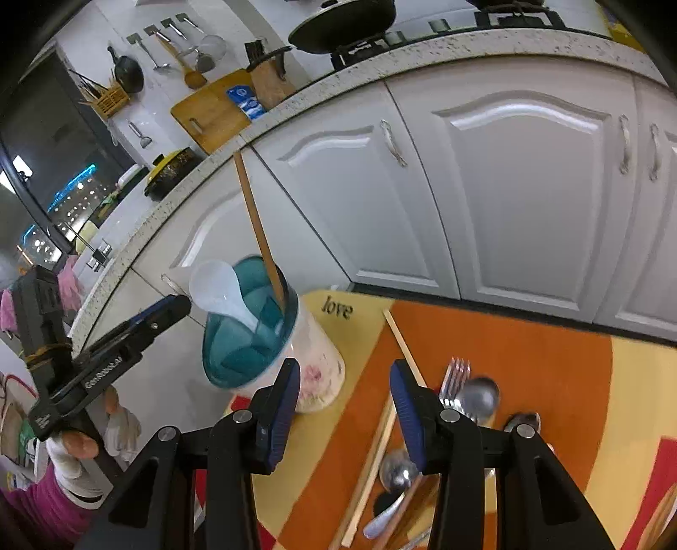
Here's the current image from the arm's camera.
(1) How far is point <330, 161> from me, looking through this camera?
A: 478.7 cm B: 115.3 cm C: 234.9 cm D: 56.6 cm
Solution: D
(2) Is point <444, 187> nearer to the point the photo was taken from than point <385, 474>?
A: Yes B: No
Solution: B
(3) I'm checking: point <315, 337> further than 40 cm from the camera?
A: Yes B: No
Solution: B
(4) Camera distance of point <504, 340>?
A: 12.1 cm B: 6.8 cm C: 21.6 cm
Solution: C
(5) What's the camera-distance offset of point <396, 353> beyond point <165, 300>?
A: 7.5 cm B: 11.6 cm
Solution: A
